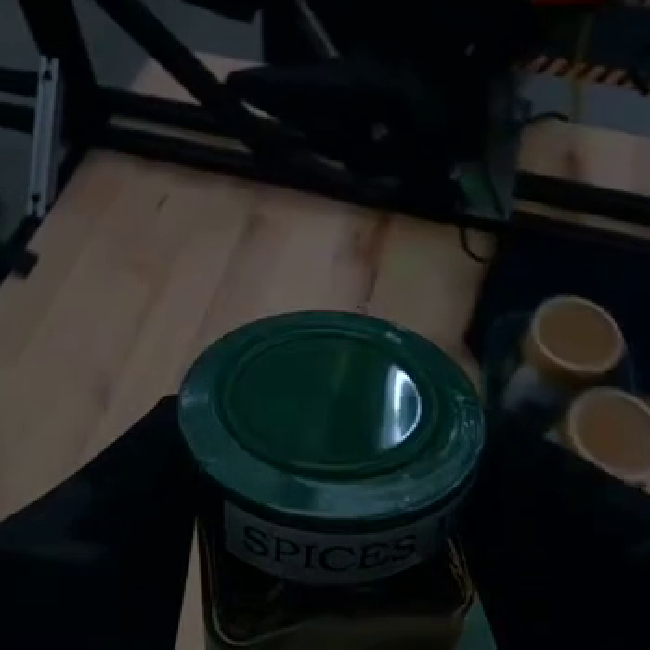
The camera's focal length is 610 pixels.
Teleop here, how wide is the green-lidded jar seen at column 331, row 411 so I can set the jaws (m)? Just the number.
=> 0.036
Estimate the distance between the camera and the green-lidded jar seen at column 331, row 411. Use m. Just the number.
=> 0.086
